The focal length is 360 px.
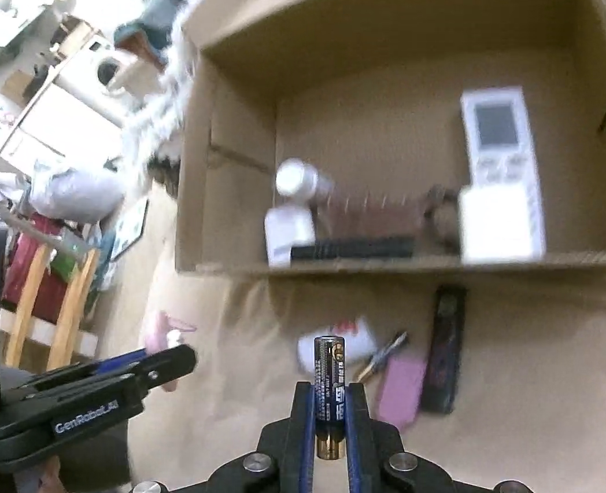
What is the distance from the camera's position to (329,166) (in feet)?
0.956

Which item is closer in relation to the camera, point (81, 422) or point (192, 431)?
point (81, 422)

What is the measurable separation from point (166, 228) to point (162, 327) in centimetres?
127.5

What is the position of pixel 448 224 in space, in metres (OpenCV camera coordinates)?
(0.098, -0.017, 0.228)

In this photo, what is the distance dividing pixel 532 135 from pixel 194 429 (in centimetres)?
35.2

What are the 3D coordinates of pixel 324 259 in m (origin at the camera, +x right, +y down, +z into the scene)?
(0.015, 0.009, 0.247)

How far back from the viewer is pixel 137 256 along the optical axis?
4.723ft

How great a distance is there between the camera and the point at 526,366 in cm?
16.6

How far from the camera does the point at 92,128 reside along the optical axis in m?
2.340

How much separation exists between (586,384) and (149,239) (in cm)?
154.0

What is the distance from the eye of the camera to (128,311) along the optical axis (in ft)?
4.261

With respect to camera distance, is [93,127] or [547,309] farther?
[93,127]

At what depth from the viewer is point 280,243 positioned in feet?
0.929

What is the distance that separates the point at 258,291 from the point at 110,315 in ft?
4.510

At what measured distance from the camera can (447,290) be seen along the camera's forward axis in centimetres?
21.0

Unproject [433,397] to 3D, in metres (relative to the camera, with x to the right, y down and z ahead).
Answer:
(0.075, 0.086, 0.183)

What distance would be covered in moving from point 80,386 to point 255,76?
0.272m

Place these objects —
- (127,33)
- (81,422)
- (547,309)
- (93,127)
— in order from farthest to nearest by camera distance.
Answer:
(93,127)
(127,33)
(547,309)
(81,422)

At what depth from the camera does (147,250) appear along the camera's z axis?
1.407 m

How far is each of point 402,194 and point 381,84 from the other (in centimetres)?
10.4

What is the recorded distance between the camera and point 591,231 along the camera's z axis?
0.171 metres

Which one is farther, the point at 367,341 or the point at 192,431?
the point at 192,431

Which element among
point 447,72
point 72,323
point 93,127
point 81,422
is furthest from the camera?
point 93,127
